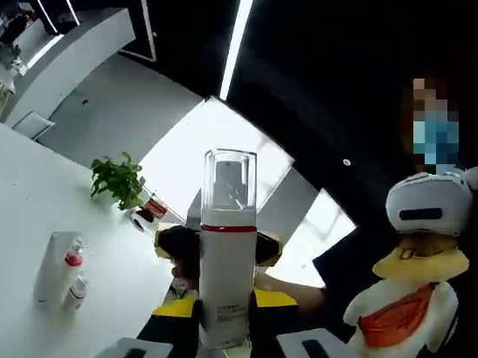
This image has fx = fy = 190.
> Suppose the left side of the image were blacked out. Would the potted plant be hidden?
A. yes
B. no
A. yes
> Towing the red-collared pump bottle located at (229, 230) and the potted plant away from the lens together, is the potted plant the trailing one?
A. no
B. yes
A. no
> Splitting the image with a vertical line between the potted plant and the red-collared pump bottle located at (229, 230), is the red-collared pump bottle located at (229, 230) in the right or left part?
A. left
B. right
B. right
